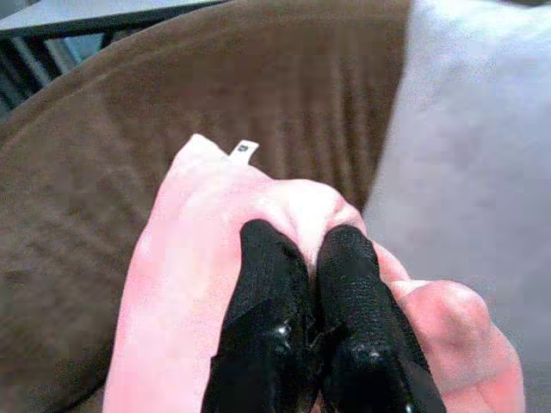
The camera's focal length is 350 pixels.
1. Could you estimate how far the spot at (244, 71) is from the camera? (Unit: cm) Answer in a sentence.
From where the picture was taken, the spot at (244, 71) is about 42.5 centimeters away.
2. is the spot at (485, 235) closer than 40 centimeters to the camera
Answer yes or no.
Yes
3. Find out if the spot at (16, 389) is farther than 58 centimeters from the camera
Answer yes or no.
No
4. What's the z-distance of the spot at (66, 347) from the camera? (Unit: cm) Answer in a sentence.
The distance between the lens and the spot at (66, 347) is 45.2 centimeters.
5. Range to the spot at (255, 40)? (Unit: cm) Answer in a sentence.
Measured from the camera, the spot at (255, 40) is 42.6 centimeters away.
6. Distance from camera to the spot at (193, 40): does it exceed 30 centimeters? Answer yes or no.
Yes
